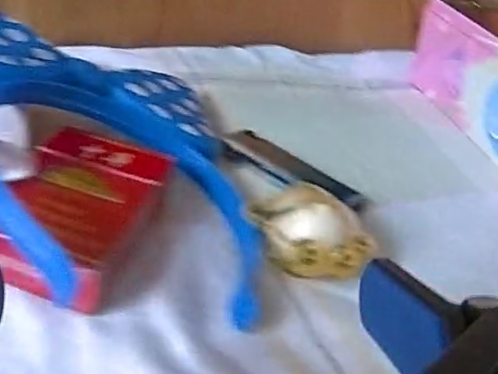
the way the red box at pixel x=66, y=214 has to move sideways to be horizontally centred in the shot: right.
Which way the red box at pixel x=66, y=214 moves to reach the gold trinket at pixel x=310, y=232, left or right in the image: right.
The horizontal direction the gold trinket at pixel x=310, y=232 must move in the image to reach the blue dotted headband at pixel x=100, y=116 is left.
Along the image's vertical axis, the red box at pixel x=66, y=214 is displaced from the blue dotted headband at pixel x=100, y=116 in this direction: down.
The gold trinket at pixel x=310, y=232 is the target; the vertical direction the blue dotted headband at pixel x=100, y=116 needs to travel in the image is down.
